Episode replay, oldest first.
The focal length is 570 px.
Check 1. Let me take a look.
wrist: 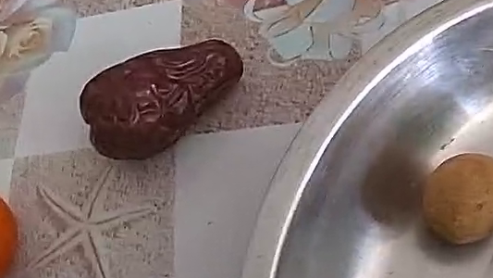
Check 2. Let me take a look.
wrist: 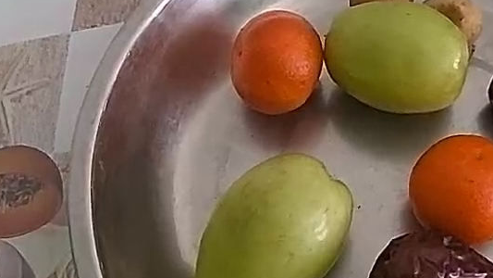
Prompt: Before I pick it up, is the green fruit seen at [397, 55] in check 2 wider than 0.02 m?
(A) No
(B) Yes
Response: (B)

